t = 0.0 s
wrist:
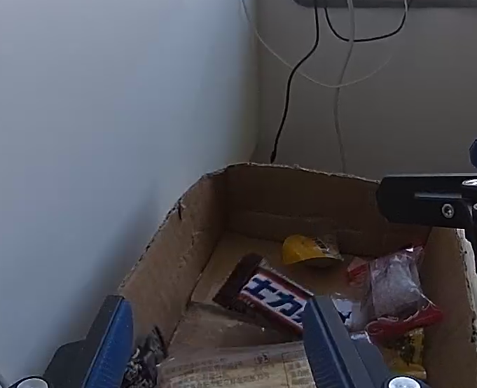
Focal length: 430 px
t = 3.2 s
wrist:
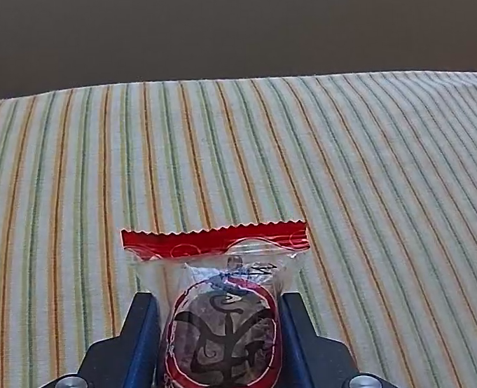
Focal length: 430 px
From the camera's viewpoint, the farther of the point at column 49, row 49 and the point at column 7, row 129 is the point at column 49, row 49.
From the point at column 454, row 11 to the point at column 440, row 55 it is 0.087 meters.
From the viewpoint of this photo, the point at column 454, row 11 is 0.611 meters away.
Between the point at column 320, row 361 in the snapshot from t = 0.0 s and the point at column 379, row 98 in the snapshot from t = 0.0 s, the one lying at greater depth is the point at column 379, row 98 in the snapshot from t = 0.0 s.
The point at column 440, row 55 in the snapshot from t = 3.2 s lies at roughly 0.675 meters from the camera.
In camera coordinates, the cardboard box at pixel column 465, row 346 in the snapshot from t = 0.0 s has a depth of 0.182 meters.
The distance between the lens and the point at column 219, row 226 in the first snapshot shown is 0.319 meters.
